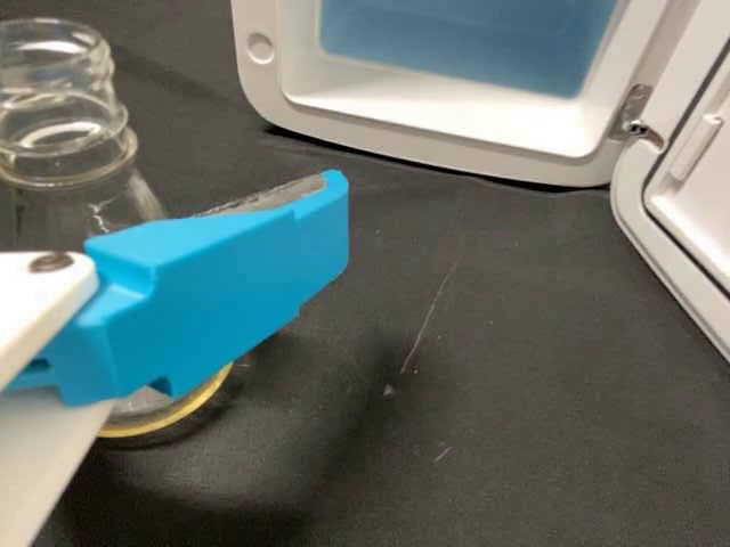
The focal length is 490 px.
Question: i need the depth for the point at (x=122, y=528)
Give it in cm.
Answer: 16.3 centimetres

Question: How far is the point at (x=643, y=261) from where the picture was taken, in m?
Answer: 0.309 metres

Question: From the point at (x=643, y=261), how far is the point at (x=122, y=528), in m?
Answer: 0.304 metres

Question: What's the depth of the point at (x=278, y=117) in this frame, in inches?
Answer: 14.5 inches

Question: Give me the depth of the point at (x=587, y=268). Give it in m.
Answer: 0.298 metres

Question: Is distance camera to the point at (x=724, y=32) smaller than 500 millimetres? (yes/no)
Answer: yes

